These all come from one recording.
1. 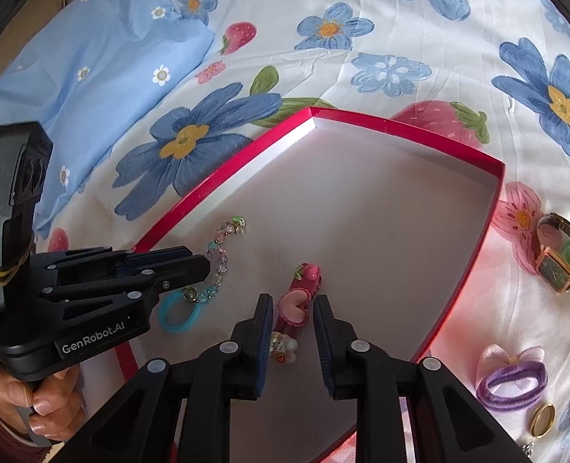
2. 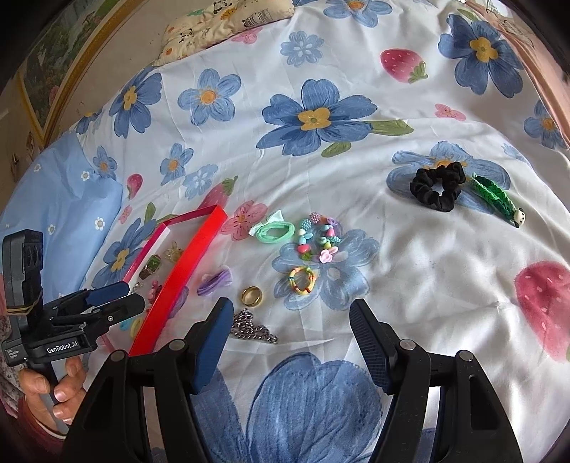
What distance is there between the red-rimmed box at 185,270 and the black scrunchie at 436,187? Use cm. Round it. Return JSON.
{"answer_cm": 33}
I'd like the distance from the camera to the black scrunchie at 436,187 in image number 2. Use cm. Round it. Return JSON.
{"answer_cm": 20}
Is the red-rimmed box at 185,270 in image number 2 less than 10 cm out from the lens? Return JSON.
{"answer": false}
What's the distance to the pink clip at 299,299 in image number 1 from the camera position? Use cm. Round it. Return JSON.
{"answer_cm": 13}
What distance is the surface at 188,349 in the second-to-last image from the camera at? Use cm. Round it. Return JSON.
{"answer_cm": 14}
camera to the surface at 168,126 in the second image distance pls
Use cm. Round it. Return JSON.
{"answer_cm": 51}
